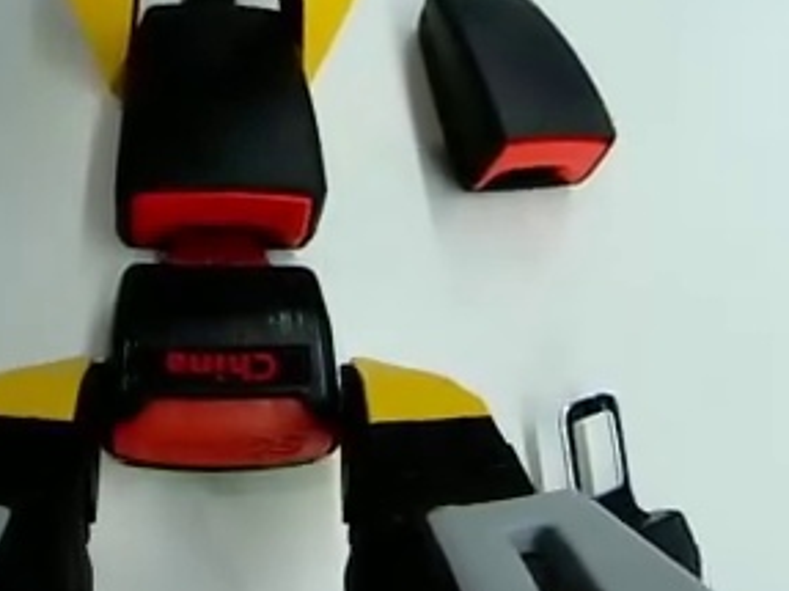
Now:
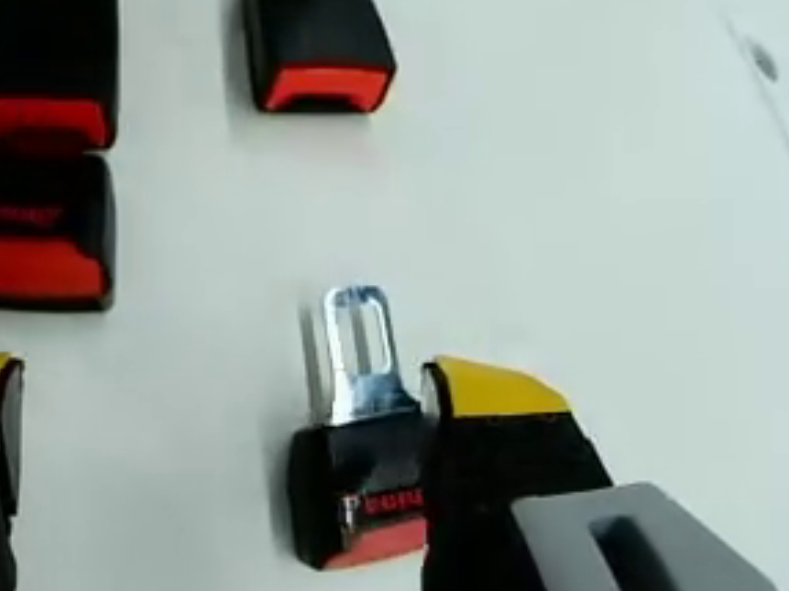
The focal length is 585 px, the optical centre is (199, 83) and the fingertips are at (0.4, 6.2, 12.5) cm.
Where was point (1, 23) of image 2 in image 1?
[147, 90]
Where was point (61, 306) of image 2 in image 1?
[276, 465]
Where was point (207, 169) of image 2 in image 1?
[414, 263]
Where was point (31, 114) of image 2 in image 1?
[210, 212]
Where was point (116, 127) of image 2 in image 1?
[316, 221]
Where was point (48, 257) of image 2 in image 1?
[260, 415]
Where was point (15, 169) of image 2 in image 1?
[203, 297]
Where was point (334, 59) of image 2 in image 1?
[557, 130]
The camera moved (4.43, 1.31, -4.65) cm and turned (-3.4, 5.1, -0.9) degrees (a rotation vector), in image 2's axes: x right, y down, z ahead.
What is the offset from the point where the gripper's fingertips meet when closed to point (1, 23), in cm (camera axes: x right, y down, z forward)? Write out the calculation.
Same point in image 1: (147, 90)
Lens distortion: too large to triangulate
Depth ≈ 19.4 cm
Right of the camera ≈ -6.9 cm
Down from the camera ≈ -2.1 cm
Offset = (right, down, depth) − fingertips = (-6.9, -2.1, 19.4) − (0.4, 6.2, 12.5) = (-7.3, -8.3, 6.9) cm
Between the fingers? no
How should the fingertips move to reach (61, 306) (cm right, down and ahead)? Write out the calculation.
Same point in image 1: (276, 465)
Lens distortion: too large to triangulate
Depth ≈ 16.6 cm
Right of the camera ≈ -4.2 cm
Down from the camera ≈ 6.8 cm
Offset = (right, down, depth) − fingertips = (-4.2, 6.8, 16.6) − (0.4, 6.2, 12.5) = (-4.6, 0.6, 4.1) cm
Between the fingers? no
